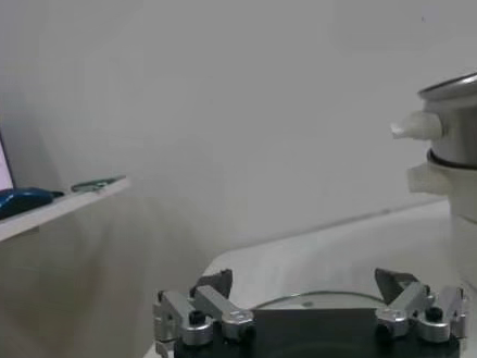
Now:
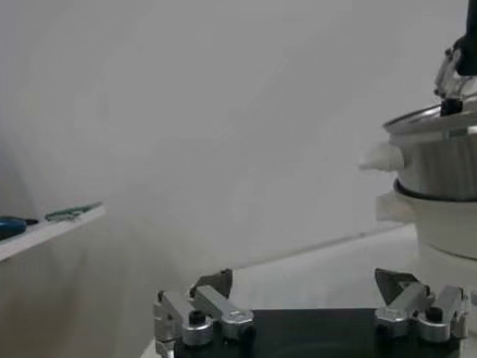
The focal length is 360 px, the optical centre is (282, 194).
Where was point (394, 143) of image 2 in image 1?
[430, 110]
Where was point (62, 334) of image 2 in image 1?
[89, 304]
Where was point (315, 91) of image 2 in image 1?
[341, 61]
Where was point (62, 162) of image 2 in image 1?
[85, 135]
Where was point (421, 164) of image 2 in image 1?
[459, 131]
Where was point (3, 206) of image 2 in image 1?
[30, 176]
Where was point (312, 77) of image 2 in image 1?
[338, 46]
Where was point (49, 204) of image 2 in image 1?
[74, 176]
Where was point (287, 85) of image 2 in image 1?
[312, 55]
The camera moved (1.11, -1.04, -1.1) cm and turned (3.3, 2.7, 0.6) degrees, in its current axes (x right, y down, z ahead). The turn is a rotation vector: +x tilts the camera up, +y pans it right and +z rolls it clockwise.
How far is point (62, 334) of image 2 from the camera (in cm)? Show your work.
Match in image 1: (89, 304)
Lens distortion: small
Without the rotation = (89, 304) rotated by (-3.3, -2.7, -0.6) degrees = (64, 333)
Parallax in x = 64 - 62 = 2 px, too small to triangulate
Depth by eye: about 85.2 cm
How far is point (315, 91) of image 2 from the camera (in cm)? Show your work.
Match in image 1: (341, 61)
Lens distortion: small
Without the rotation = (341, 61) rotated by (-3.3, -2.7, -0.6) degrees = (321, 84)
Parallax in y = 84 - 91 = -7 px, too small to triangulate
Depth by eye: about 68.0 cm
